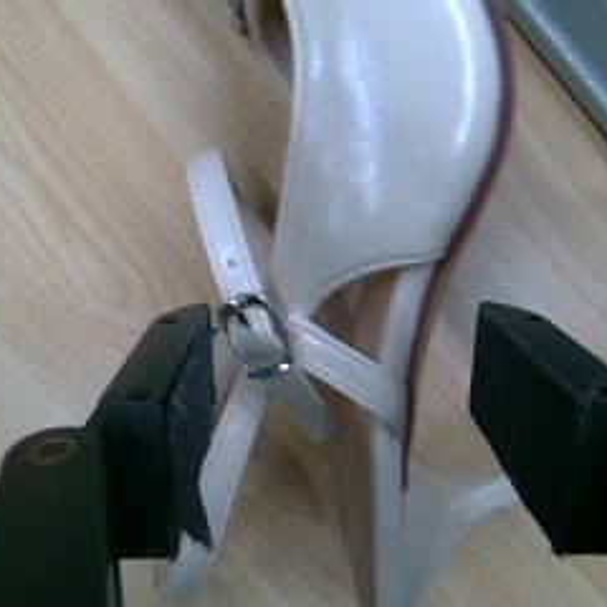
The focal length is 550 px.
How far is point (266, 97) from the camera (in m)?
0.177
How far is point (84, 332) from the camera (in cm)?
16.8
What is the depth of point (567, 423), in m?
0.072
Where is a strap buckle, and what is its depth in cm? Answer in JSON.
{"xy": [276, 362], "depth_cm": 11.7}
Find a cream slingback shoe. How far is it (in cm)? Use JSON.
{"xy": [393, 72], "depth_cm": 11.1}
